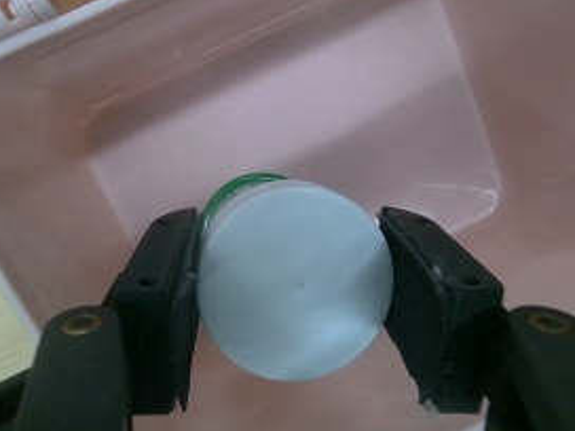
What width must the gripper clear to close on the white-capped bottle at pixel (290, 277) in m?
0.039 m

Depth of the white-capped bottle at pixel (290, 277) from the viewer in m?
I'd say 0.092 m.

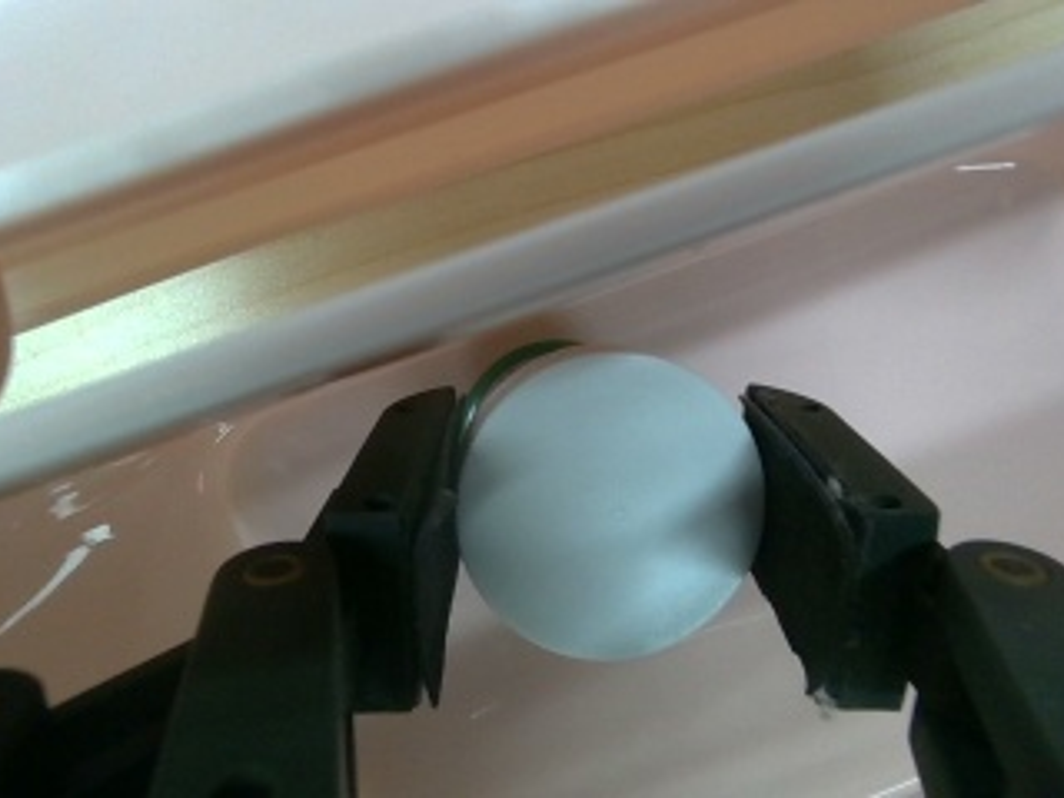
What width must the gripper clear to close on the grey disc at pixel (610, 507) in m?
0.039 m

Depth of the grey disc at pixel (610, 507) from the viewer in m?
I'd say 0.091 m.

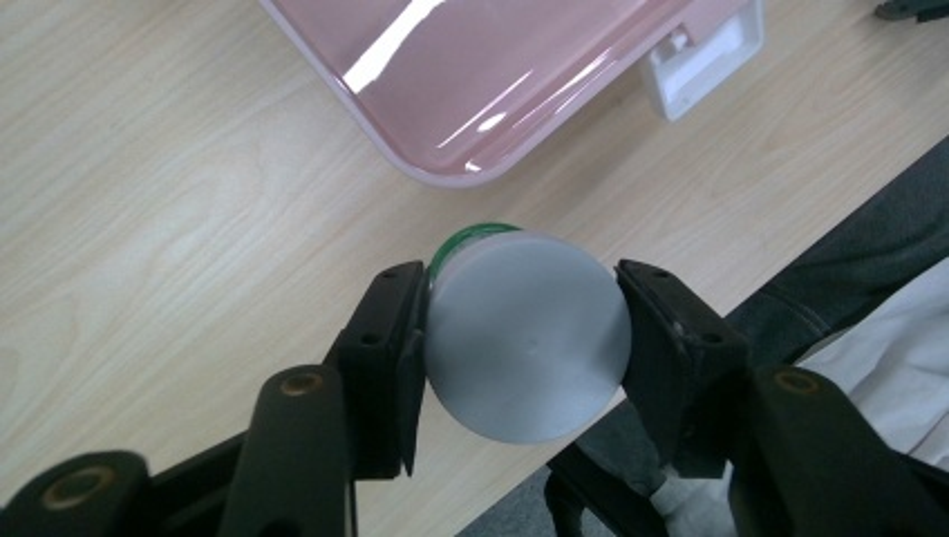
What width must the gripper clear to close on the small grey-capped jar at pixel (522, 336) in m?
0.039 m

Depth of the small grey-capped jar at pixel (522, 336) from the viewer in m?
I'd say 0.091 m.

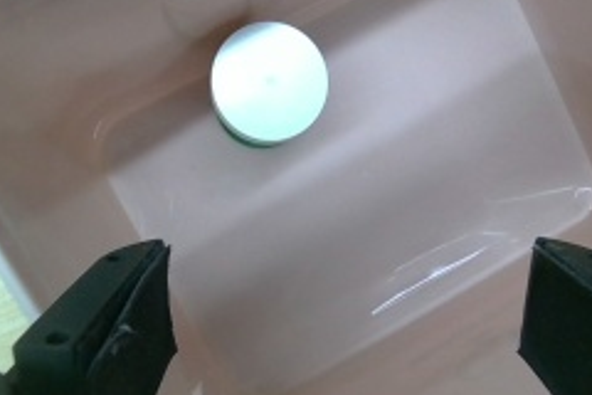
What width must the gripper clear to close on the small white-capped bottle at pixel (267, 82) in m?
0.039 m

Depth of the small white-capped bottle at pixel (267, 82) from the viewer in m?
I'd say 0.181 m.

